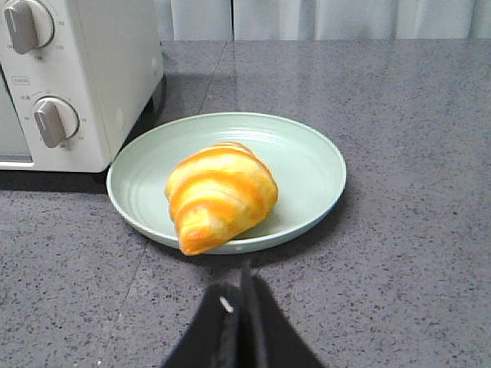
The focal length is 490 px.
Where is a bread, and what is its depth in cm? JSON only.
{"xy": [221, 191], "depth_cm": 32.9}
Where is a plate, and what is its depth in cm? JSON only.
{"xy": [306, 165], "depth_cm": 44.0}
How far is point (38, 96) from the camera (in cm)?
37.6
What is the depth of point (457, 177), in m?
0.431
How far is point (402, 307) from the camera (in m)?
0.316
